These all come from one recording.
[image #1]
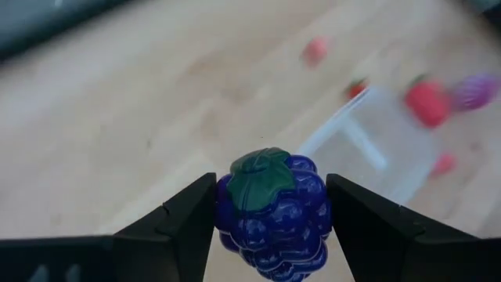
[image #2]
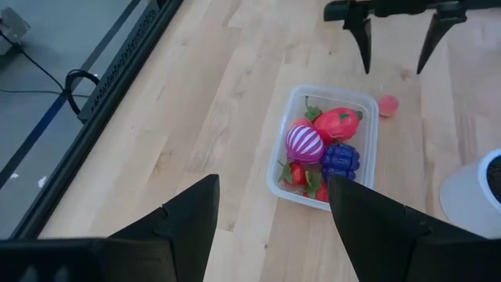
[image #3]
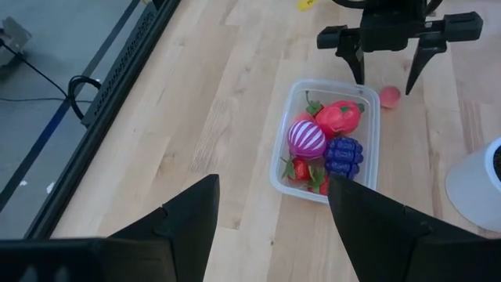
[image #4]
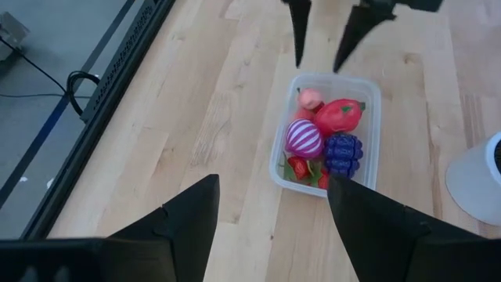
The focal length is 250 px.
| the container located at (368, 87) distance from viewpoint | 34 centimetres |
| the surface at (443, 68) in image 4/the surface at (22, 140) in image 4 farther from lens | the surface at (22, 140) in image 4 |
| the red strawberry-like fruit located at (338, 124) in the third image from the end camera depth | 34 centimetres |
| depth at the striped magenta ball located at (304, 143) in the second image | 32 centimetres |
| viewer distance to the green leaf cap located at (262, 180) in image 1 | 9 centimetres |
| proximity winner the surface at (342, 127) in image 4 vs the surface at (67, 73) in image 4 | the surface at (342, 127) in image 4 |
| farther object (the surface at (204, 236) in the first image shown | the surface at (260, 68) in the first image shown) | the surface at (260, 68) in the first image shown |
